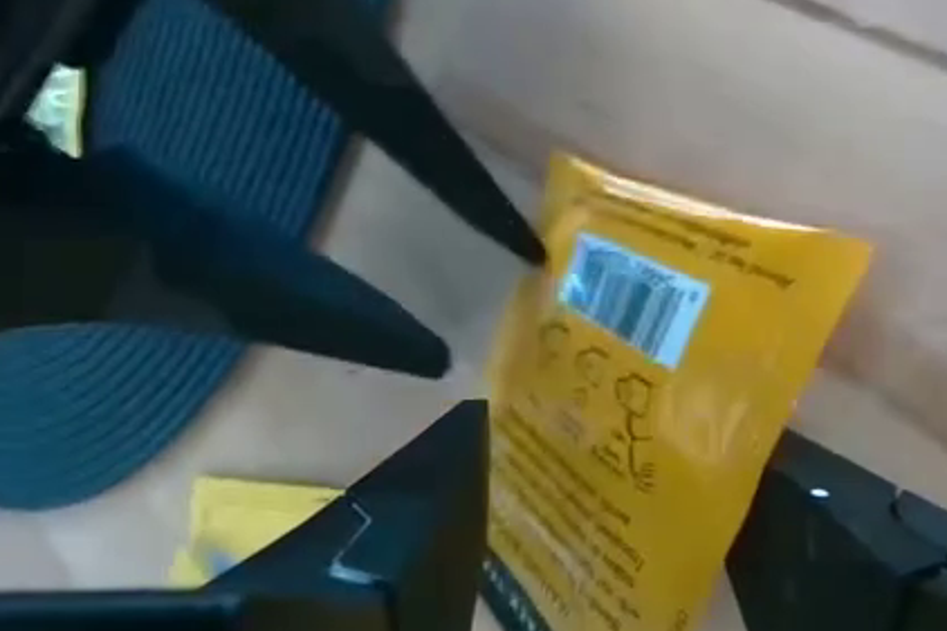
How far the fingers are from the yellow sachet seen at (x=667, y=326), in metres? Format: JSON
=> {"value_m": 0.019}
